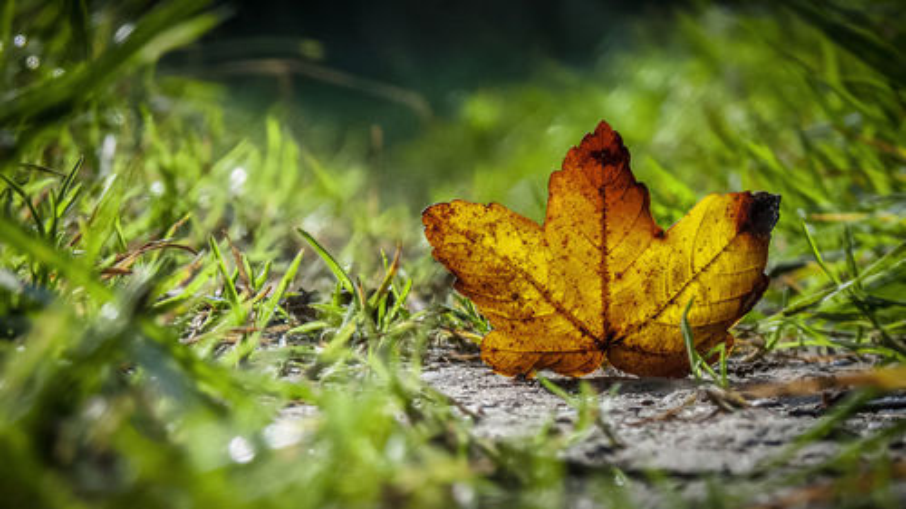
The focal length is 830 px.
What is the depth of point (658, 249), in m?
0.191
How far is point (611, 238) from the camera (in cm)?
18.9
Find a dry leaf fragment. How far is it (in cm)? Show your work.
Location: (604, 270)
Opposite edges: (437, 259), (763, 267)
Apparent size = sqrt((763 - 437)**2 + (267 - 259)**2) = 326 px
Physical size ~ 7.5 cm
Depth = focal length * physical size / apparent size = 830 * 7.5 / 326 = 19.1 cm
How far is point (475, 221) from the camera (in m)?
0.187
